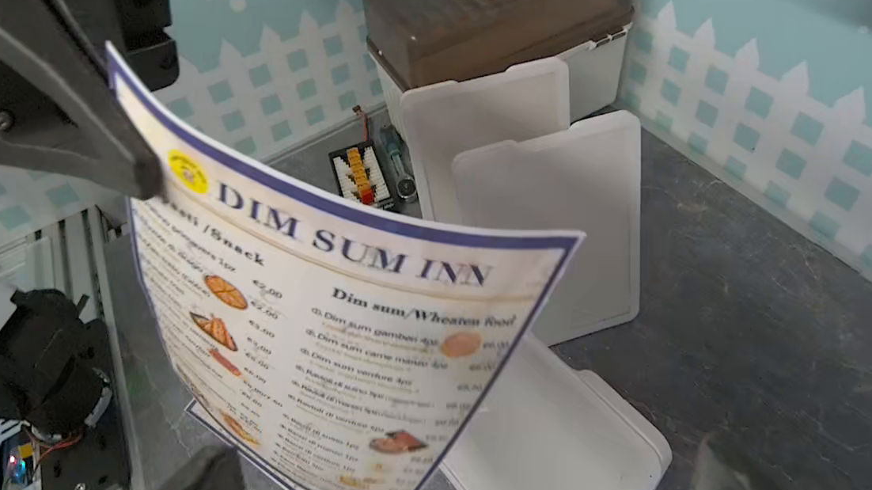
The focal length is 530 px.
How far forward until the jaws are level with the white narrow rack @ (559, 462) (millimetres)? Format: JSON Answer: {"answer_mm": 179}
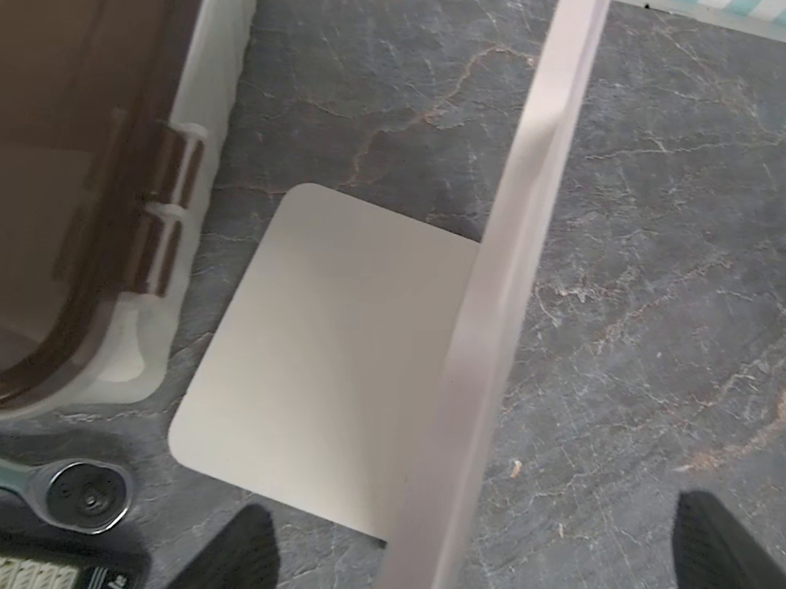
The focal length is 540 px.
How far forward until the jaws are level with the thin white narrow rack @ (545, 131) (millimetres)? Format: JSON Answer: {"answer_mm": 54}
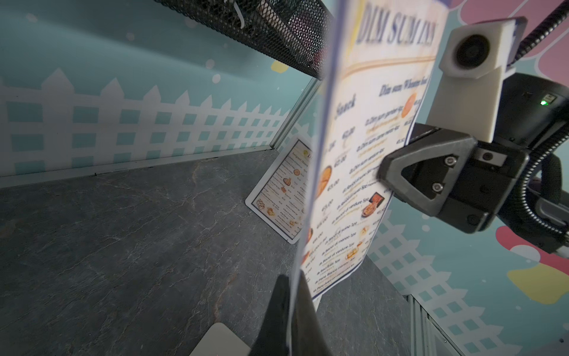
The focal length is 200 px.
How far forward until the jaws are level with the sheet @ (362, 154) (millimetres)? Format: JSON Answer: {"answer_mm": 33}
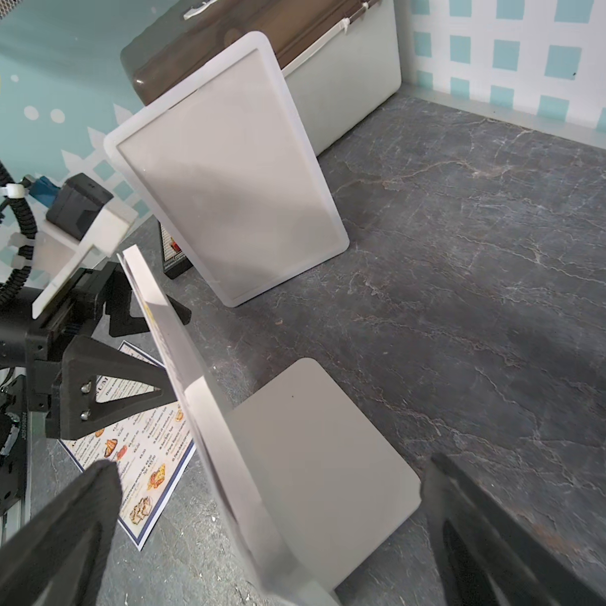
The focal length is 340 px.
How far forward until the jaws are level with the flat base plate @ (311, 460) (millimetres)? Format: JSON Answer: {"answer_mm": 142}
